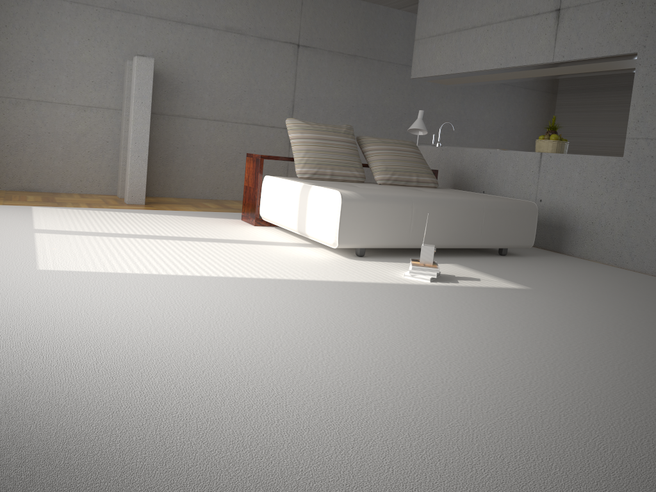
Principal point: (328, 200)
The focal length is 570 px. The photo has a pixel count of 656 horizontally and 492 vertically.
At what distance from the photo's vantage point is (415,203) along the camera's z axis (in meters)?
4.60

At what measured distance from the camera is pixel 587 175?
18.2ft

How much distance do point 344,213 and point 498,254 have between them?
6.01 ft

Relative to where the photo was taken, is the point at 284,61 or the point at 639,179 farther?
the point at 284,61

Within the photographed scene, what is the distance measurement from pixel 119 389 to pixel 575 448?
1411mm

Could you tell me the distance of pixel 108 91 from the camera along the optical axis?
7110mm

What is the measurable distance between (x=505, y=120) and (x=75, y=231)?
316 inches

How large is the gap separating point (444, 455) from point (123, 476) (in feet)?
2.76

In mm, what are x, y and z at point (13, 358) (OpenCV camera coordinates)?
(-1085, 544, 1955)

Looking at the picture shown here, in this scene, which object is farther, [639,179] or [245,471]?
[639,179]

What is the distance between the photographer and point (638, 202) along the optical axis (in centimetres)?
508

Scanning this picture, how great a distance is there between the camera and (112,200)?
673cm

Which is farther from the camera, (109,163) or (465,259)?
(109,163)

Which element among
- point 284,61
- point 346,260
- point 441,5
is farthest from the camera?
point 284,61

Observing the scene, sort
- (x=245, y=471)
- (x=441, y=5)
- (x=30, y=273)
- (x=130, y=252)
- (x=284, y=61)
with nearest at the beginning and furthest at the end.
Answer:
(x=245, y=471)
(x=30, y=273)
(x=130, y=252)
(x=441, y=5)
(x=284, y=61)

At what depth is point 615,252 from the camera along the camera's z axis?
5.25 meters

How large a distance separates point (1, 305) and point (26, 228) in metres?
2.11

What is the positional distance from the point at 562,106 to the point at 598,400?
9688 millimetres

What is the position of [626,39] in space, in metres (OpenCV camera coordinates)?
(2.76, -1.49, 5.24)

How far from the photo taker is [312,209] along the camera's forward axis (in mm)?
4619

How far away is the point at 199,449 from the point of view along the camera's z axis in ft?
4.89

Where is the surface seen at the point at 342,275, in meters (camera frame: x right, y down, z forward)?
(0.10, 0.50, 3.76)

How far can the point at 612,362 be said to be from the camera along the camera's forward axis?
2500 millimetres
